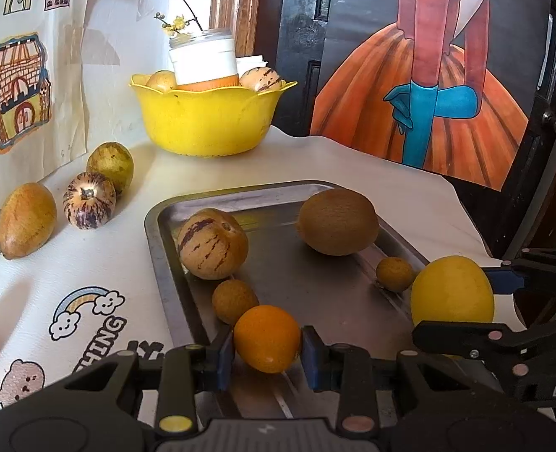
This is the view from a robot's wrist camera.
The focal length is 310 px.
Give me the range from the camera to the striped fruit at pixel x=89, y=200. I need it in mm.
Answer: 223
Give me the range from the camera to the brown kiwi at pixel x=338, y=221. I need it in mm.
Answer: 232
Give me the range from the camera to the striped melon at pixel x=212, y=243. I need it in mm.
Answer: 189
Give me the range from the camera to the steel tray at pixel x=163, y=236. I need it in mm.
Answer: 231
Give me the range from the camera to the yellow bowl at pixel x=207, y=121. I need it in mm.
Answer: 331
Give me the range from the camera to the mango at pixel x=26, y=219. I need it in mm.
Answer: 186
